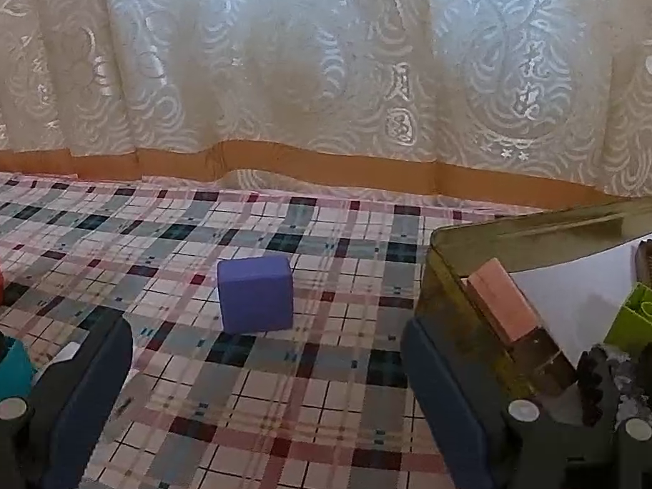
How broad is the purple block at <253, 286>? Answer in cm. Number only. 3.9
